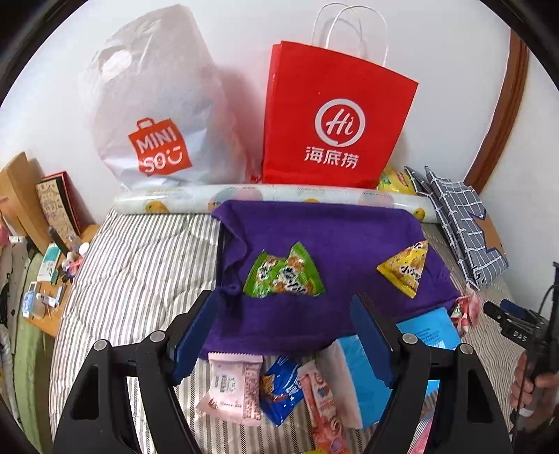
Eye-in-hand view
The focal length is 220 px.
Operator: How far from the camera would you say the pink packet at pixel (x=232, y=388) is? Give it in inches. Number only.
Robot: 5.8
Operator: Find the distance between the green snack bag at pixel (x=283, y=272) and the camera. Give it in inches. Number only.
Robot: 8.7
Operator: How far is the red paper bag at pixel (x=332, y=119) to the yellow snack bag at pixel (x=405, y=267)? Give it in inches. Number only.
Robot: 9.9
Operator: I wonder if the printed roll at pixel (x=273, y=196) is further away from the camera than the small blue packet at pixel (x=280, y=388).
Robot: yes
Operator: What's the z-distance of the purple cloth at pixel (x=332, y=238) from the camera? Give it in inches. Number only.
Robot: 12.9
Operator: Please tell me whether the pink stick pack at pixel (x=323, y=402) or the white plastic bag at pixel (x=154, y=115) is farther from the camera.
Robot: white plastic bag
